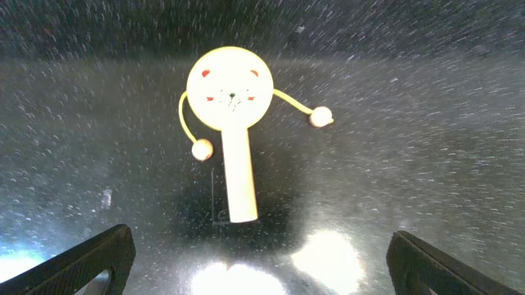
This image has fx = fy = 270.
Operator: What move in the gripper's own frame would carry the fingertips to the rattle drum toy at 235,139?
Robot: The rattle drum toy at 235,139 is 1.5 cm to the left, 1.0 cm up and 5.8 cm forward.
